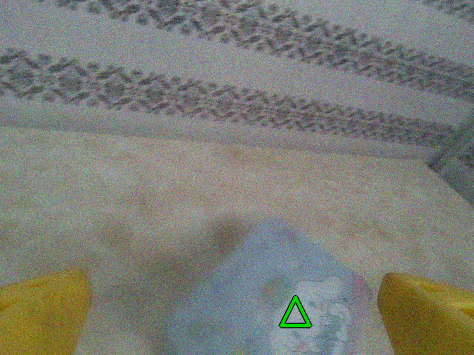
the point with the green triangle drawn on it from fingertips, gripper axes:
0.052 m to the right, 0.136 m down, 0.103 m forward
